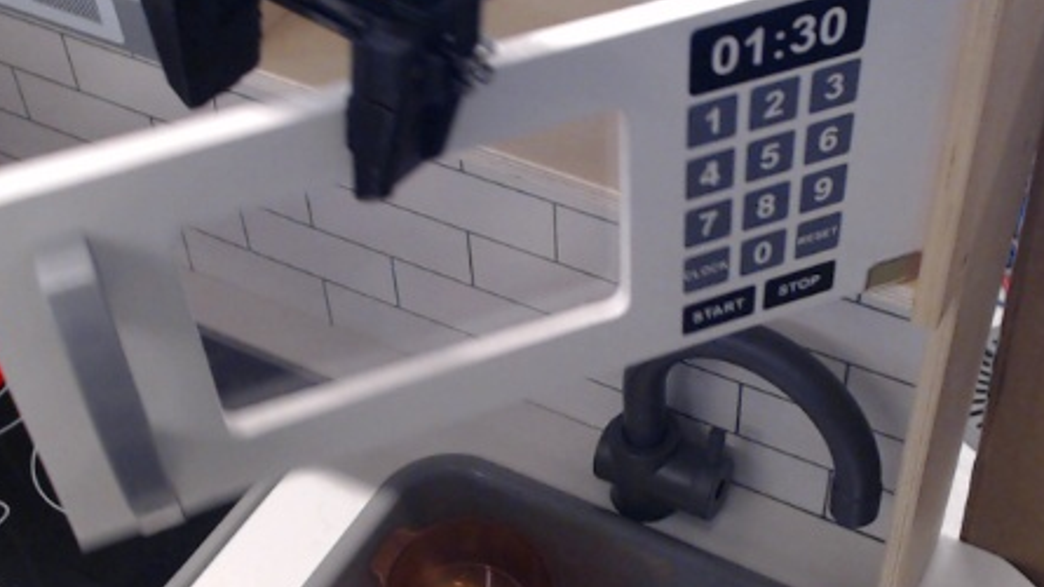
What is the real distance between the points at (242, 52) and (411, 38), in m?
0.080
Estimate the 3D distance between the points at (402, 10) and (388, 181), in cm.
4.5
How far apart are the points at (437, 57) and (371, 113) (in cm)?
2.1
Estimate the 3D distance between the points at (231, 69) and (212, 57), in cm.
1.0
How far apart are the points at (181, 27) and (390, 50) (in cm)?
6.6
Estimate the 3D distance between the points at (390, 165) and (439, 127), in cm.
2.2
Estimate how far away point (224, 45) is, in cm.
35.9
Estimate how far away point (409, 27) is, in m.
0.308
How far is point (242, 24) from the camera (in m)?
0.362
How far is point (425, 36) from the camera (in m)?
0.307
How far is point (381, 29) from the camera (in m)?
0.308
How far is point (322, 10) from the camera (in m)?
0.323
